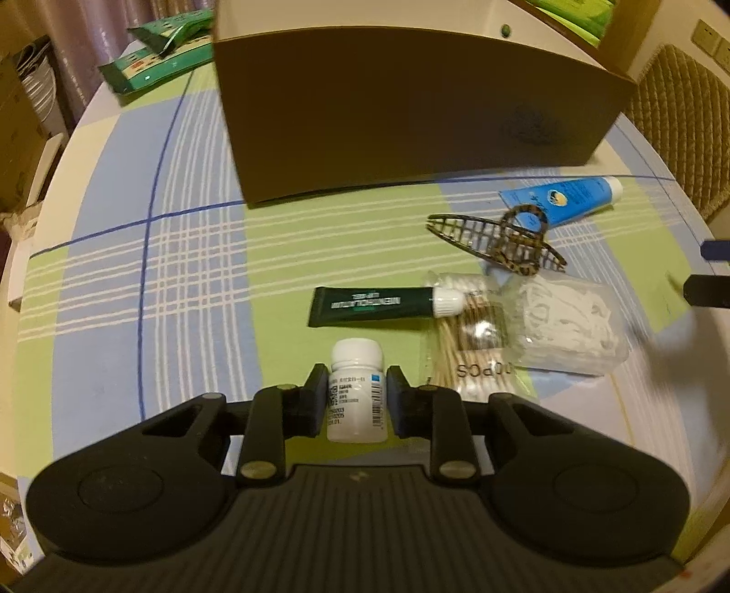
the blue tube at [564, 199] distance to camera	25 cm.
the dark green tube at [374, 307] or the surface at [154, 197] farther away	The surface at [154, 197].
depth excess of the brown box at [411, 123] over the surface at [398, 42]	6 cm.
